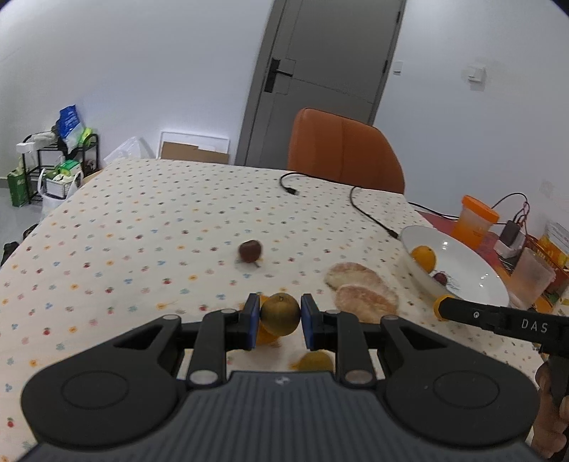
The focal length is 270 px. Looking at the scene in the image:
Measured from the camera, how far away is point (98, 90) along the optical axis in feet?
3.980

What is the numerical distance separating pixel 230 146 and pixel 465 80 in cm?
143.0

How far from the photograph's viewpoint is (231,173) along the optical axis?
49.3cm

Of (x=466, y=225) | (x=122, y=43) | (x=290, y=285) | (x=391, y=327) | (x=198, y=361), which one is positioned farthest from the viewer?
(x=122, y=43)

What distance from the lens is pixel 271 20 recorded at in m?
1.204

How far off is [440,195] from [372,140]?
56.4 centimetres

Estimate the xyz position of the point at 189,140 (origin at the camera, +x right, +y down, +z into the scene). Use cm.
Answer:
(-58.8, -61.3, 152.5)

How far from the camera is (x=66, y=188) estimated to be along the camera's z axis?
1109 mm

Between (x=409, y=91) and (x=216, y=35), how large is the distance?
3.981ft

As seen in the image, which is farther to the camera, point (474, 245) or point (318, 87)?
point (318, 87)

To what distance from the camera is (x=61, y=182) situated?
3.559 feet

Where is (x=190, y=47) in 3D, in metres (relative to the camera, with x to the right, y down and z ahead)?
(-0.559, -1.152, 1.227)

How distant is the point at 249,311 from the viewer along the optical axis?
0.373ft

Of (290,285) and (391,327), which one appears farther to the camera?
(290,285)

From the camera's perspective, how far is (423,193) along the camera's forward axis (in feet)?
3.961

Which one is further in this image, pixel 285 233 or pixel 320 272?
pixel 285 233

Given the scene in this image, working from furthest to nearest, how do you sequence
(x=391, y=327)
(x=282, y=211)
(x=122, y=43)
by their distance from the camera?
(x=122, y=43) > (x=282, y=211) > (x=391, y=327)

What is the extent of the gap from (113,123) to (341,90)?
4.998 feet

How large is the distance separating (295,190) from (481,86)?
42.21 inches

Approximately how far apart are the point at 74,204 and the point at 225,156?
4.570ft

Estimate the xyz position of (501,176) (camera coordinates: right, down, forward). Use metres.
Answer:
(0.841, -0.234, 0.734)

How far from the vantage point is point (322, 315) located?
11.0 centimetres

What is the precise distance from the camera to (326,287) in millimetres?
273
